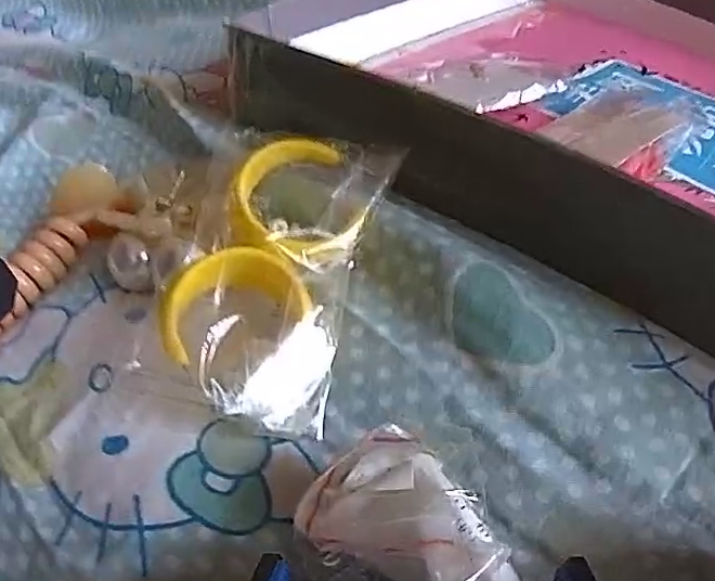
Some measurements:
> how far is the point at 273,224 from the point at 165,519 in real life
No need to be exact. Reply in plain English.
Best guess: 8 centimeters.
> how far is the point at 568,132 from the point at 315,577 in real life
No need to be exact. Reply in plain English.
Best guess: 15 centimeters.
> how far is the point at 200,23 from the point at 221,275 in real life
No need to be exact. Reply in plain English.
Best guess: 24 centimeters.
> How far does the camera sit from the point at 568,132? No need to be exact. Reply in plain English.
Looks like 19 centimeters.
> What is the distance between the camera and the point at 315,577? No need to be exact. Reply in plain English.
The depth is 11 centimeters.
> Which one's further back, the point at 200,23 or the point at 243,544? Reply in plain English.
The point at 200,23 is further.
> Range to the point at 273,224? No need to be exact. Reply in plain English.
That's 17 centimeters.
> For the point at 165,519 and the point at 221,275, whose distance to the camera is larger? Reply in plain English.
The point at 221,275 is farther.
